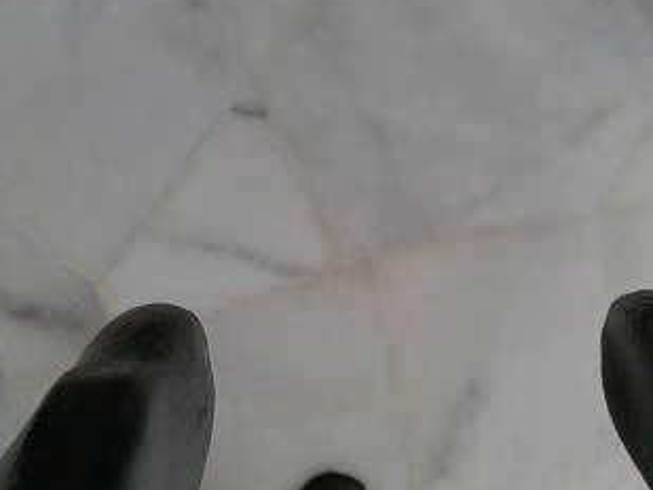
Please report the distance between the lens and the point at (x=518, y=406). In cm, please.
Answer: 66 centimetres.
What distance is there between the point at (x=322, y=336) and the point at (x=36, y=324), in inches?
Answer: 9 inches.
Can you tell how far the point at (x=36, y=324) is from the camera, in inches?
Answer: 27 inches.
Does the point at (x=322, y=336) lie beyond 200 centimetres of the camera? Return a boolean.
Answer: False
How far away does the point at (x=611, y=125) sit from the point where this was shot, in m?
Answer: 0.71 metres.
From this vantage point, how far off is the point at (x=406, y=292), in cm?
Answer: 69 centimetres.
